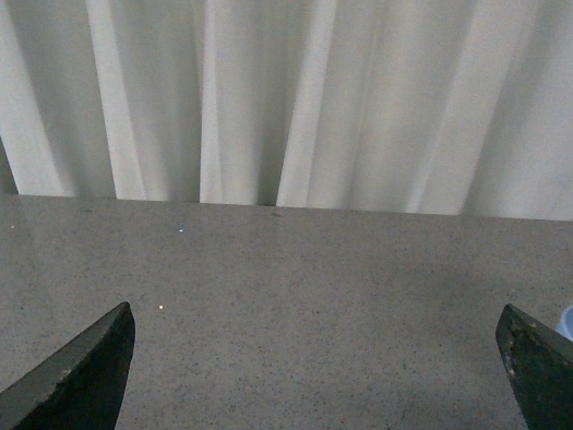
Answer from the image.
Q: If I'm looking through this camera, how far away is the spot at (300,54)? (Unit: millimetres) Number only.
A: 562
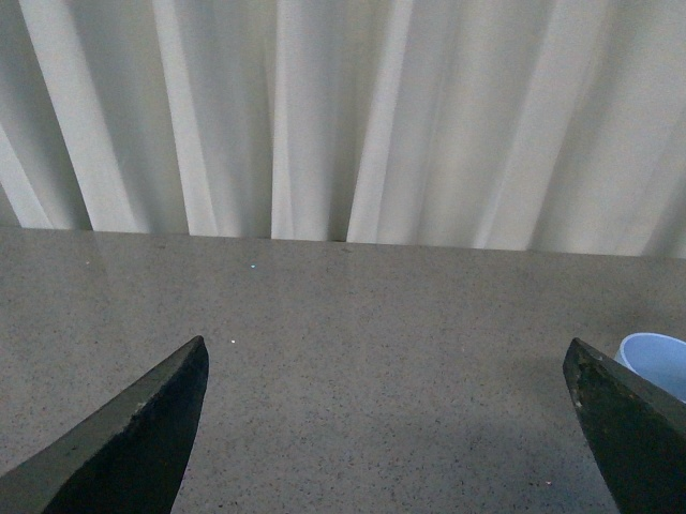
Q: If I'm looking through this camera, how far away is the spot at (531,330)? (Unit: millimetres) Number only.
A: 511
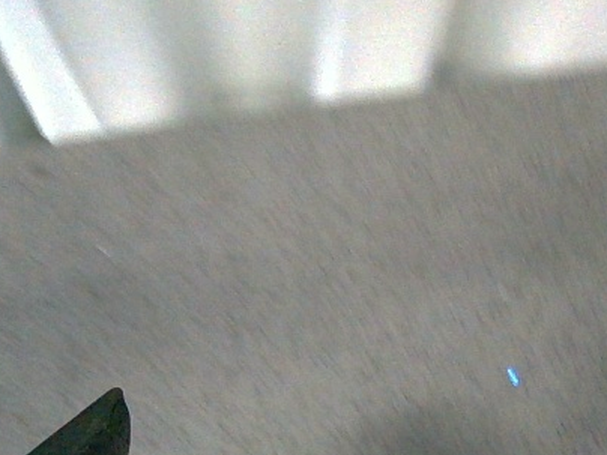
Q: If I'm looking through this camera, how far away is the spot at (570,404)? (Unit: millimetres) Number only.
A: 374
